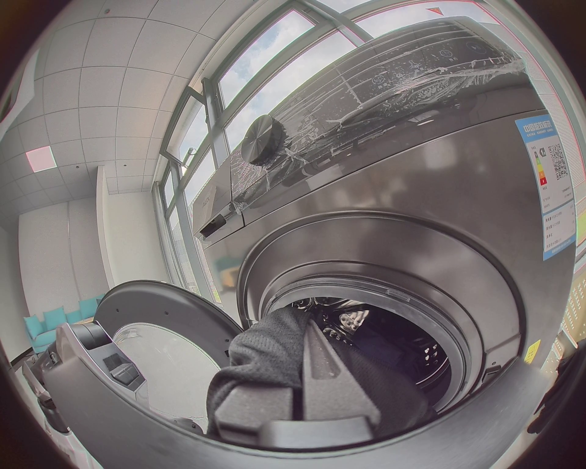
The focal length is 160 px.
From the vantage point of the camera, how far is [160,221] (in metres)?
2.830

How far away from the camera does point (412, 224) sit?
0.106 meters

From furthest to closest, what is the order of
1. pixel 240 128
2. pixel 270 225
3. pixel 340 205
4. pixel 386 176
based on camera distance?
pixel 240 128, pixel 270 225, pixel 340 205, pixel 386 176

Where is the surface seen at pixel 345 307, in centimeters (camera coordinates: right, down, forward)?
(17.6, 24.8, 48.9)

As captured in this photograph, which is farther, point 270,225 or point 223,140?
point 223,140

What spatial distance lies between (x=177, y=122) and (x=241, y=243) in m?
2.779

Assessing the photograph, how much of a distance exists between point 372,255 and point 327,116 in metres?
0.130

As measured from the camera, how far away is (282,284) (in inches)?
8.36

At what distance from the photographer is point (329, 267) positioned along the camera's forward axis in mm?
166

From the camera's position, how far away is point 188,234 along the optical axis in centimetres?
232.8

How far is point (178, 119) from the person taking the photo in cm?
163.4

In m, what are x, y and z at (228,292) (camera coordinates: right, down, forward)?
(-0.139, 0.123, 0.312)

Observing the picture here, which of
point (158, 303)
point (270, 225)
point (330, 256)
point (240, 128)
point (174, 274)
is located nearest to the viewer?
point (330, 256)

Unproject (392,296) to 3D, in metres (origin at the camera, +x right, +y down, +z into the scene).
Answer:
(0.090, 0.056, 0.123)

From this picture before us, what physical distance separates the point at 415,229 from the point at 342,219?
2.48 inches

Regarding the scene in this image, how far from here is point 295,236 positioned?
0.180 metres

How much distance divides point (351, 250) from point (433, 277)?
0.079 metres

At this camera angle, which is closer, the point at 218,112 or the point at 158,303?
the point at 158,303

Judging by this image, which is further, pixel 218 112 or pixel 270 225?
pixel 218 112

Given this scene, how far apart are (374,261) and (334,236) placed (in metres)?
0.044

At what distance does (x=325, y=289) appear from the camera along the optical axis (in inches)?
6.48

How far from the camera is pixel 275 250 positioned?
0.674ft

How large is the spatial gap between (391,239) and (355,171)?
0.212 ft
